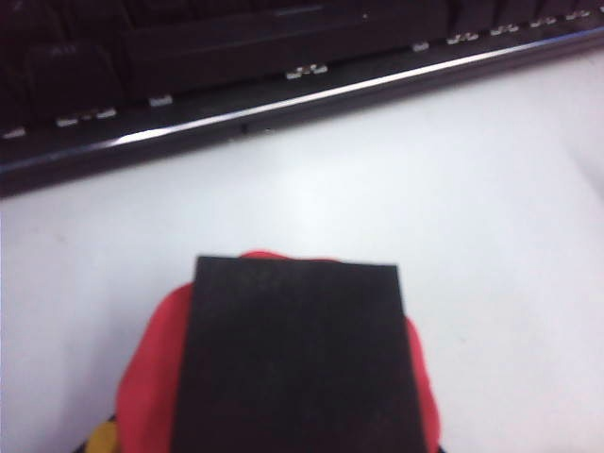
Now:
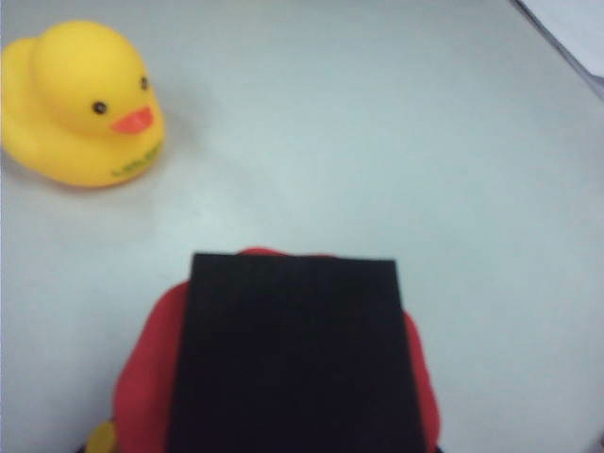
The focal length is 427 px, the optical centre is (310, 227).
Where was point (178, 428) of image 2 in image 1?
on the gripper
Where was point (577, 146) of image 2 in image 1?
out of view
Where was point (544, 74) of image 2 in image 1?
out of view
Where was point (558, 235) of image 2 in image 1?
out of view
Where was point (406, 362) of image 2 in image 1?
on the gripper
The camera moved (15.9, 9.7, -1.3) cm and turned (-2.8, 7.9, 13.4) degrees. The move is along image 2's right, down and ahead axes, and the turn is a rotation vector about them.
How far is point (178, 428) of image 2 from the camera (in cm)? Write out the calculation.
In image 1: it moves with the camera, so can't triangulate
Estimated depth ~ 5.5 cm
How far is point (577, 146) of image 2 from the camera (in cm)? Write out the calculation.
In image 1: out of view, so can't triangulate
Estimated depth ~ 18.1 cm
